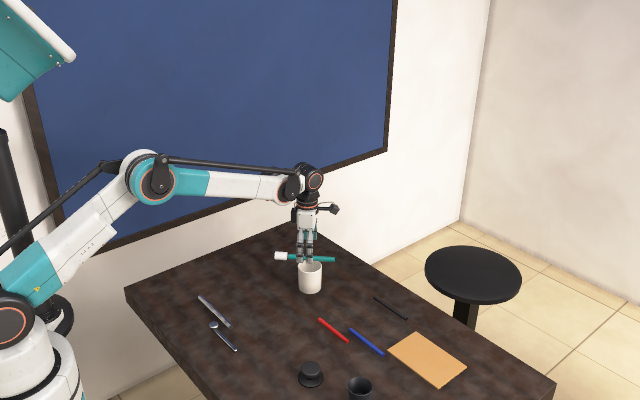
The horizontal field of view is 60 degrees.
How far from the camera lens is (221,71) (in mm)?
2080

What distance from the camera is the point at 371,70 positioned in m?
2.598

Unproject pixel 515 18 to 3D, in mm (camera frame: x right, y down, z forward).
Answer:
(1064, -988, 3005)

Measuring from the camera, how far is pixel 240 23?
2057mm

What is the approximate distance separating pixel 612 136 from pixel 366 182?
1263 mm

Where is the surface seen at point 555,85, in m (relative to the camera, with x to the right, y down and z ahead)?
(1.256, -0.610, 2.944)

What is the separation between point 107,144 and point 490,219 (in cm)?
248.0

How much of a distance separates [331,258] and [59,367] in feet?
2.692

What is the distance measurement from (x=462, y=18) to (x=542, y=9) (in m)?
0.404

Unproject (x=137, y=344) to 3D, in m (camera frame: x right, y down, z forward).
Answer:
(-0.783, 0.620, 2.370)

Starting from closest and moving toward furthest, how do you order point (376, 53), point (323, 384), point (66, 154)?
point (323, 384), point (66, 154), point (376, 53)

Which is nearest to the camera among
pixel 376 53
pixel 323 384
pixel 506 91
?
pixel 323 384

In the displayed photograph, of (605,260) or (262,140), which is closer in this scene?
(262,140)

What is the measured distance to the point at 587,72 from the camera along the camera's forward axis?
2.794 meters

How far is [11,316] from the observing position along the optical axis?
1.105 meters

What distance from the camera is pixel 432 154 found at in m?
3.273

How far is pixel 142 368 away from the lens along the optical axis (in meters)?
2.437

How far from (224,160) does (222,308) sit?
0.751 metres

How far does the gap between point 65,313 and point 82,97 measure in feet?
2.364

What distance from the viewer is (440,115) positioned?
125.23 inches

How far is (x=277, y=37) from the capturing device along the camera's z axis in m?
2.187

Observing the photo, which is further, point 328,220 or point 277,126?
point 328,220

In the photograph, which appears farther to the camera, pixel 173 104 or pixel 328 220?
pixel 328 220
